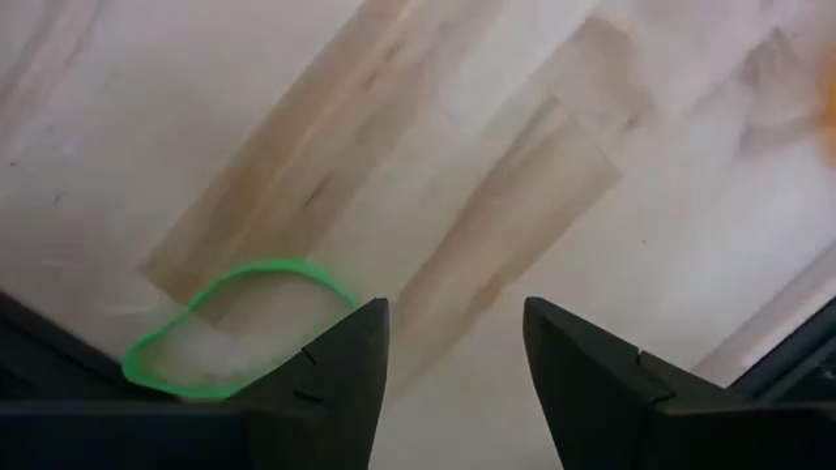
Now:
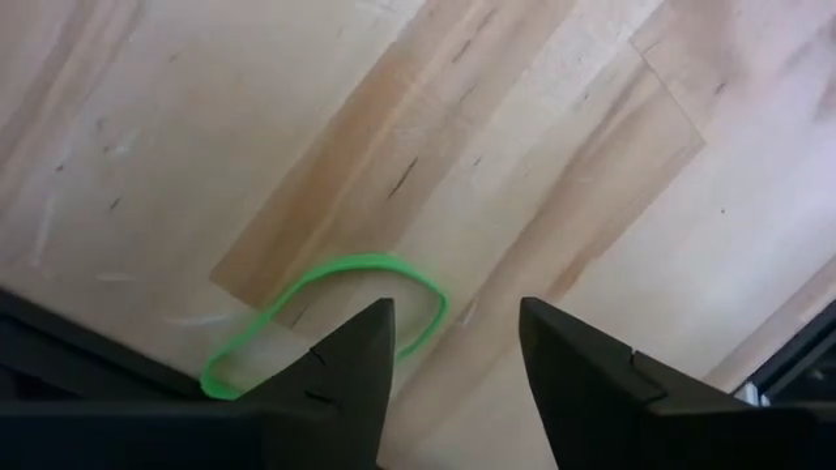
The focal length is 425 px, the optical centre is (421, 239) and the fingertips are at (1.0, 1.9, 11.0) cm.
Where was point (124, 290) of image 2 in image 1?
[61, 276]
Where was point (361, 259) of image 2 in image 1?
[278, 263]
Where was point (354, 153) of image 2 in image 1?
[273, 165]
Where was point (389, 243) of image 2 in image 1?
[306, 250]
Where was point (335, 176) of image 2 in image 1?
[255, 185]
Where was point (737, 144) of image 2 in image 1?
[655, 179]
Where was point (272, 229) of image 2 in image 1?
[197, 229]
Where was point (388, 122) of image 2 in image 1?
[303, 139]
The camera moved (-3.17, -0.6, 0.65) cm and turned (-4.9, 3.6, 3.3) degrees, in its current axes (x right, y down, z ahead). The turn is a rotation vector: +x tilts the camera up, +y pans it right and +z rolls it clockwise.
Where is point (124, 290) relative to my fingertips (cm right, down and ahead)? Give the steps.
Same point in image 1: (61, 276)
Lens distortion: small
Without the rotation = (61, 276) rotated by (4.9, -3.6, -3.3) degrees = (17, 263)
Disparity in x = 17 − 124 = -107 px
Pixels from centre = 17 − 421 = -404 px
Depth = (focal length × move right − pixels from centre × move ahead) / disparity = (425 × (-3.17) − (-404) × 0.65) / (-107) = (-1347.25 − (-262.6)) / (-107) = -1084.65 / (-107) = 10.1 cm
Right of the camera = (x − centre x) × depth / focal length = (124 − 421) × 10.1 / 425 = -7.1 cm
Down from the camera = (y − centre y) × depth / focal length = (290 − 239) × 10.1 / 425 = 1.2 cm
Offset = (right, down, depth) − fingertips = (-7.1, 1.2, 10.1) − (1.0, 1.9, 11.0) = (-8.1, -0.7, -0.9) cm
Would closing now pinch that exact spot? no
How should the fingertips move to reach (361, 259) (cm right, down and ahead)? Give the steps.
Same point in image 1: (278, 263)
Lens distortion: small
Without the rotation = (278, 263) rotated by (4.9, -3.6, -3.3) degrees = (249, 236)
Disparity in x = 249 − 361 = -112 px
Pixels from centre = 249 − 421 = -172 px
Depth = (focal length × move right − pixels from centre × move ahead) / disparity = (425 × (-3.17) − (-172) × 0.65) / (-112) = (-1347.25 − (-111.8)) / (-112) = -1235.45 / (-112) = 11.0 cm
Right of the camera = (x − centre x) × depth / focal length = (361 − 421) × 11.0 / 425 = -1.6 cm
Down from the camera = (y − centre y) × depth / focal length = (259 − 239) × 11.0 / 425 = 0.5 cm
Offset = (right, down, depth) − fingertips = (-1.6, 0.5, 11.0) − (1.0, 1.9, 11.0) = (-2.6, -1.4, 0.0) cm
Would closing now pinch that exact spot? maybe
